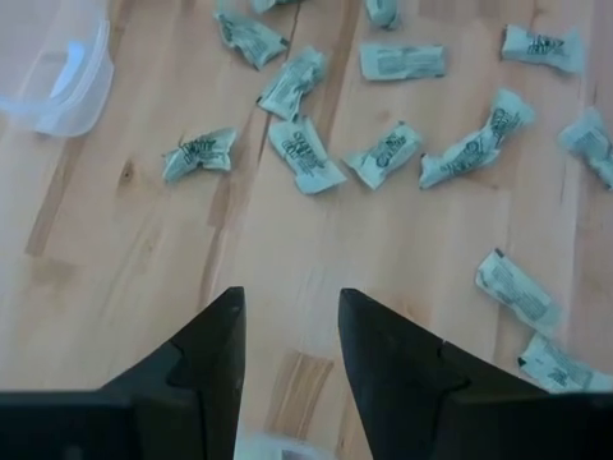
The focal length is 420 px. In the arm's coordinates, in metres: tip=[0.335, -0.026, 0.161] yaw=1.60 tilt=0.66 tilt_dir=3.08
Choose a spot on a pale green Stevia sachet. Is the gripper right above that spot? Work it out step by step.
Pale green Stevia sachet: pixel (376, 161)
Going straight down, the gripper lands at: (256, 341)
Gap right in the image: about 0.078 m
Gap up in the image: about 0.114 m
Image right, in the arm's axes = (cos(yaw), sin(yaw)) = (cos(1.60), sin(1.60)) = (-0.029, 1.000)
Image up, in the arm's axes = (-sin(yaw), cos(yaw)) = (-1.000, -0.029)
Move = gap right * image right + gap up * image up = 0.078 * (-0.029, 1.000) + 0.114 * (-1.000, -0.029) = (-0.116, 0.075) m
New position = tip + move = (0.335, -0.026) + (-0.116, 0.075) = (0.219, 0.049) m
Distance to move = sqrt((-0.116)^2 + 0.075^2) = 0.138 m
Lined up (within 0.02 m)? 0.138 >= 0.02, so no
